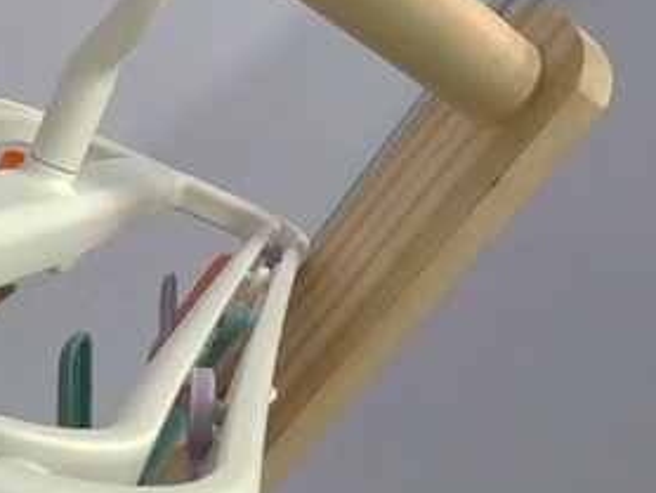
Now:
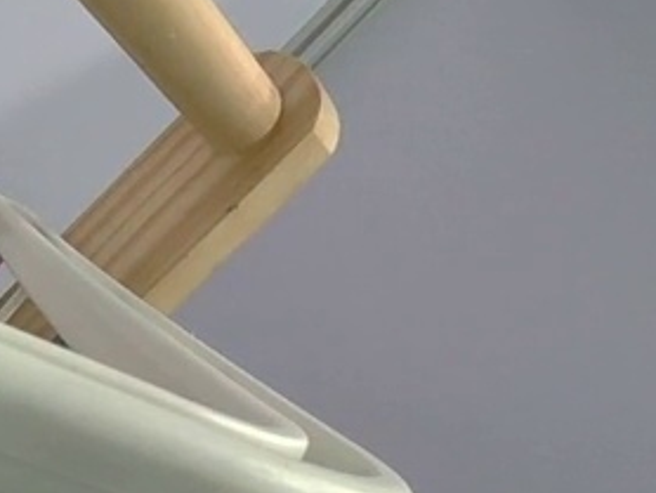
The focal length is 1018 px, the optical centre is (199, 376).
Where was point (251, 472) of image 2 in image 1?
moved
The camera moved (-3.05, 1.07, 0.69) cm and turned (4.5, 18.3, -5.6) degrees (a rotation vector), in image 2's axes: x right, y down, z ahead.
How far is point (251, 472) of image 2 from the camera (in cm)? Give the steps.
Same point in image 1: it moved, so can't triangulate
Depth by eye ~ 8.6 cm
